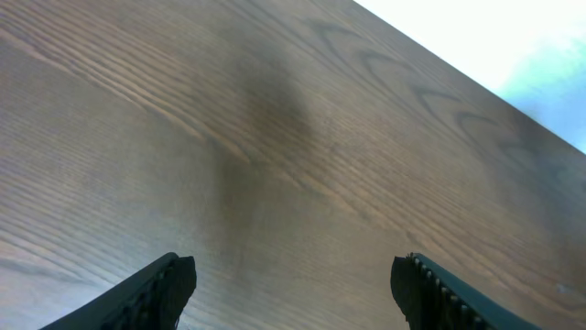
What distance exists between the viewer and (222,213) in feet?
1.115

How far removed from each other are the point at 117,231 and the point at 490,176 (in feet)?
1.828

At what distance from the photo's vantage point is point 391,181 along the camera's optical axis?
432 millimetres

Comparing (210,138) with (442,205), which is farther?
(442,205)

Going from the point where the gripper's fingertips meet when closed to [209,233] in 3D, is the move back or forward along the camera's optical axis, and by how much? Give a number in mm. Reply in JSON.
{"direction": "forward", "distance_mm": 234}

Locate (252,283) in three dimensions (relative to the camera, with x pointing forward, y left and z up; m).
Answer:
(0.331, 0.047, -0.132)

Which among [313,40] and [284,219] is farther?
[313,40]

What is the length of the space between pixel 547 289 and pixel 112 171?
0.658 meters

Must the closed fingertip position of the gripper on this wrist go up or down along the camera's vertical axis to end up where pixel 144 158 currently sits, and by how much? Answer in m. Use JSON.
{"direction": "up", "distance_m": 0.042}

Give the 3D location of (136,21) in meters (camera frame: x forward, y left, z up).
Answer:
(0.367, 0.196, 0.179)

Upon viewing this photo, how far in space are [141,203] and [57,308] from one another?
0.114m

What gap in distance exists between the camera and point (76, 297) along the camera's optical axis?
0.274m

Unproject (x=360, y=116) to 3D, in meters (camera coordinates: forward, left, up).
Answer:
(0.444, -0.098, 0.072)

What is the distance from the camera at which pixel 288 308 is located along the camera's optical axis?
33.6 cm

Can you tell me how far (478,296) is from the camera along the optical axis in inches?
2.66

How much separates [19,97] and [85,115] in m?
0.060

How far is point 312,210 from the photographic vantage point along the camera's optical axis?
378 mm

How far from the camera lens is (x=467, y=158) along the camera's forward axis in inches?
19.63

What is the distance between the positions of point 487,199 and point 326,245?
307mm

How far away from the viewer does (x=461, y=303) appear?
67 mm

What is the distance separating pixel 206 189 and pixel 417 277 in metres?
0.287

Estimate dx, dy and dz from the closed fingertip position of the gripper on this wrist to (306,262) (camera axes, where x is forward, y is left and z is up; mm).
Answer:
(262, -15, -83)

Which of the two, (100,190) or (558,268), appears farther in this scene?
(558,268)

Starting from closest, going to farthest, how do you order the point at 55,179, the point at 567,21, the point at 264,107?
the point at 55,179
the point at 264,107
the point at 567,21

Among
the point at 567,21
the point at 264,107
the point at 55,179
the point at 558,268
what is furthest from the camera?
the point at 558,268

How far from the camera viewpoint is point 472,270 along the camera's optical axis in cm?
44.0

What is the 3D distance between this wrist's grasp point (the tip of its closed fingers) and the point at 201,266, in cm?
25.4
